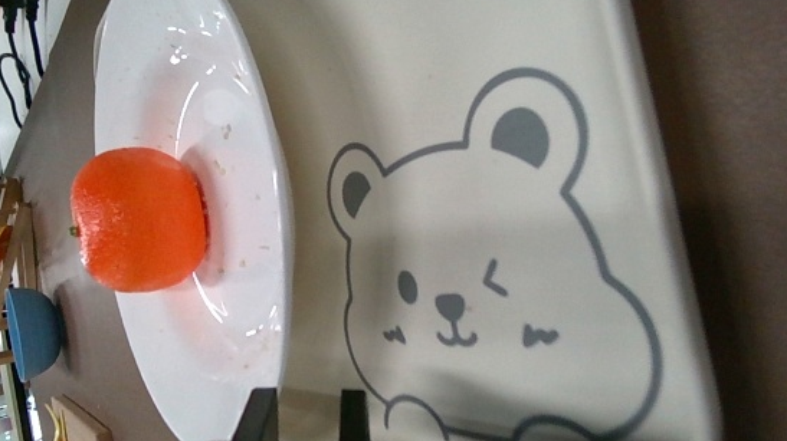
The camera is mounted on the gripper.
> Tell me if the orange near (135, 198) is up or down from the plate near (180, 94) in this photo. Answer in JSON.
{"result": "down"}
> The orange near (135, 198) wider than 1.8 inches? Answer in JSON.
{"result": true}
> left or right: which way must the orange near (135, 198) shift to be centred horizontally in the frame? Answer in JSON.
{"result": "right"}
